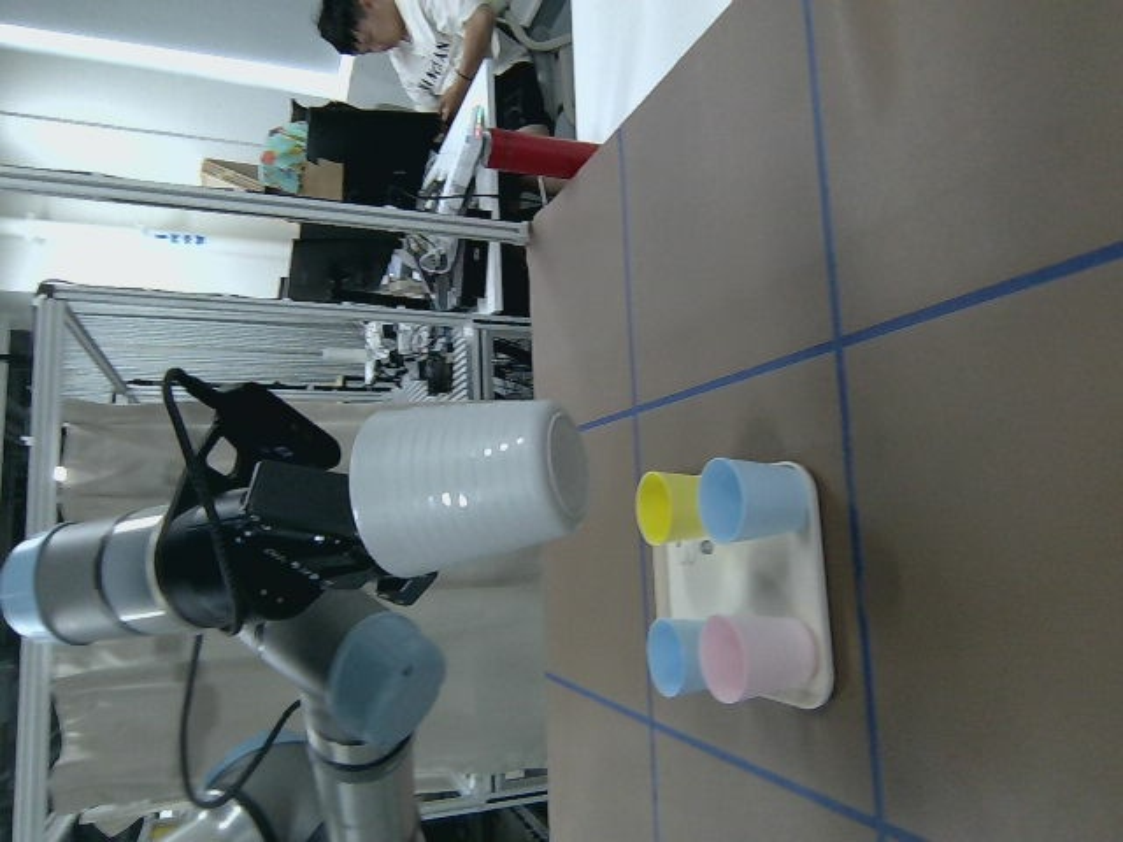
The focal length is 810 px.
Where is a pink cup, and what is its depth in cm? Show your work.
Location: (755, 656)
Edge pixels: (700, 658), (816, 658)
Size in pixels = 816 - 700 = 116 px
Real size: about 10.1 cm
Depth = focal length * real size / size in pixels = 810 * 10.1 / 116 = 70.5 cm
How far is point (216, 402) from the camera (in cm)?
50.1
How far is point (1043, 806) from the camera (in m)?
0.514
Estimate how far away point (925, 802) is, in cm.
60.6
